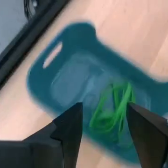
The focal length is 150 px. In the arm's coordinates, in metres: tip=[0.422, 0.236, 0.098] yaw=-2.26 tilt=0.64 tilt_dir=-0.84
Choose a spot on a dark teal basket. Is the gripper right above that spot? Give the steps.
Dark teal basket: at (57, 69)
Spot straight below the gripper: (92, 119)
Gap right in the image ≈ -0.045 m
Gap up in the image ≈ 0.060 m
Image right, in the arm's axes = (cos(yaw), sin(yaw)) = (cos(-2.26), sin(-2.26)) = (-0.636, -0.772)
Image up, in the arm's axes = (-sin(yaw), cos(yaw)) = (0.772, -0.636)
Move = gap right * image right + gap up * image up = -0.045 * (-0.636, -0.772) + 0.060 * (0.772, -0.636) = (0.075, -0.003) m
Target = tip + move = (0.422, 0.236) + (0.075, -0.003) = (0.497, 0.233) m
Distance to move = sqrt(0.075^2 + (-0.003)^2) = 0.075 m
Lined up (within 0.02 m)? 0.075 >= 0.02, so no
